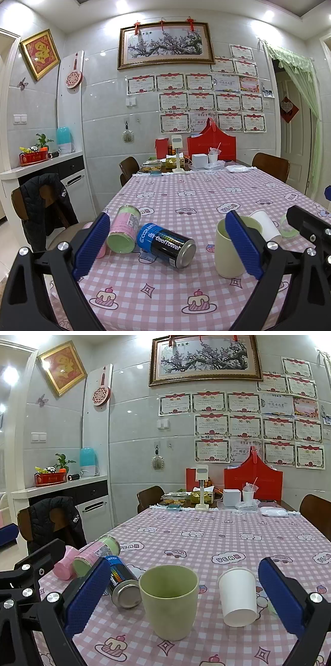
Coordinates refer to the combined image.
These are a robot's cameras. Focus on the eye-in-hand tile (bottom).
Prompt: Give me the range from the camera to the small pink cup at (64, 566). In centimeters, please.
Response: The depth is 36 cm.

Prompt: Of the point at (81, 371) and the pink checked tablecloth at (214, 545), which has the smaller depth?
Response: The pink checked tablecloth at (214, 545) is closest.

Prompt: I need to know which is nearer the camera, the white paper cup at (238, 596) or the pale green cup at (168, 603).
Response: The pale green cup is closer.

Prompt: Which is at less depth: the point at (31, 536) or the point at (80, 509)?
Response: It's the point at (31, 536).

